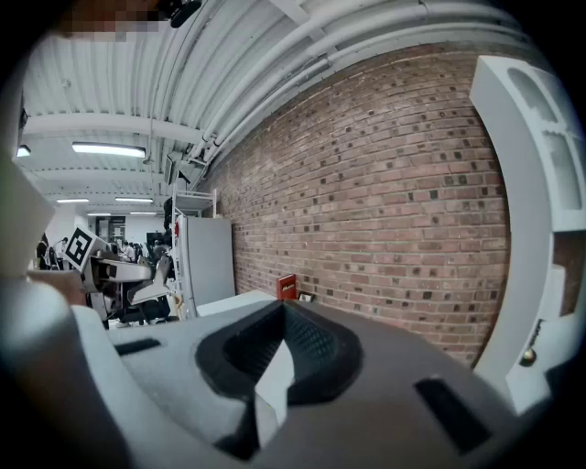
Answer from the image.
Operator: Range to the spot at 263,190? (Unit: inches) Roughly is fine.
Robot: Roughly 48 in
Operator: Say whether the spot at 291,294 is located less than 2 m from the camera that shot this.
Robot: Yes
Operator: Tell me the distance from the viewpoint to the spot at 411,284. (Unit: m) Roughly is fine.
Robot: Roughly 0.52 m
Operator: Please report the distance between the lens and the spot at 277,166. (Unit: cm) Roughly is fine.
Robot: Roughly 109 cm
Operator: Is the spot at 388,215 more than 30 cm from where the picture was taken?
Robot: Yes
